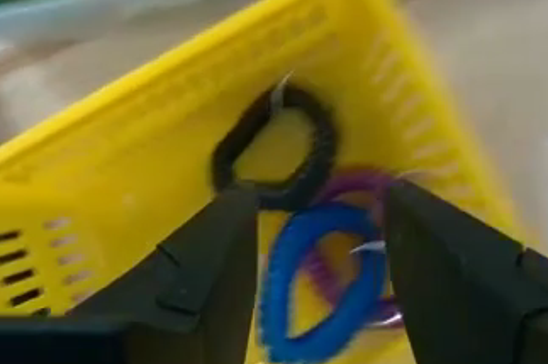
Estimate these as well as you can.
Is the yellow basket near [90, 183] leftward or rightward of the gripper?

Left.

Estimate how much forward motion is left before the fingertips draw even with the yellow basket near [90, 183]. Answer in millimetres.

~94mm.

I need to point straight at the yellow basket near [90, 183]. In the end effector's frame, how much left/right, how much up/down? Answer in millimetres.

Left: 82mm / down: 48mm.

